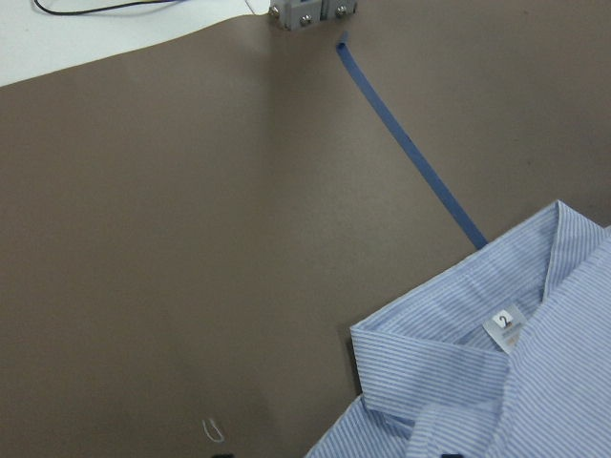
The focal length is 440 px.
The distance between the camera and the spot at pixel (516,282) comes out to 26.8 centimetres.
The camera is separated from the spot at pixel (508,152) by 32.4 centimetres.
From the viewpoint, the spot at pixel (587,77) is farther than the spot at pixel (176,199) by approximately 8.3 centimetres.
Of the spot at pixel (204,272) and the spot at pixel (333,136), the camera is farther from the spot at pixel (333,136).
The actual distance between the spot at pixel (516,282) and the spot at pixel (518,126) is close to 13.5 centimetres.
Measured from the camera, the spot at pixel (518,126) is 33.7 centimetres away.
